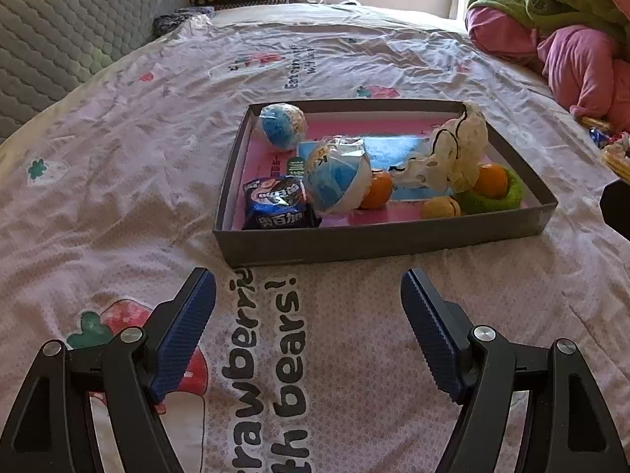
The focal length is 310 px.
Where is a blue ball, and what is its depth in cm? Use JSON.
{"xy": [284, 124], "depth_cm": 30.5}
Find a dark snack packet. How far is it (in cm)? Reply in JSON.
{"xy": [279, 203], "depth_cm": 23.5}
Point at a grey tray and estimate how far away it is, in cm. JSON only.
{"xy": [380, 243], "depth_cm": 21.7}
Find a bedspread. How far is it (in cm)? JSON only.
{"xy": [119, 198], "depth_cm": 26.8}
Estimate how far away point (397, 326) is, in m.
0.179
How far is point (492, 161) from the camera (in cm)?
31.9
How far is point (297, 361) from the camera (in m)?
0.164
